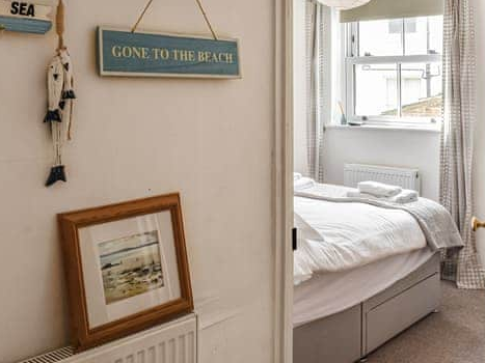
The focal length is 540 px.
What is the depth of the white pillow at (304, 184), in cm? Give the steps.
Opposite edges: (293, 188), (314, 181)
Actual span ≈ 16.9 cm
Apparent span = sqrt((314 - 293)^2 + (188 - 181)^2) = 22 px
Distance from the camera = focal length * actual span / apparent span = 540 * 16.9 / 22 = 414.8 cm
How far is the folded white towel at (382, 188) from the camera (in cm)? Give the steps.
Opposite edges: (357, 185), (399, 193)
Actual span ≈ 29.2 cm
Apparent span = sqrt((399 - 357)^2 + (193 - 185)^2) = 43 px
Distance from the camera = focal length * actual span / apparent span = 540 * 29.2 / 43 = 366.7 cm
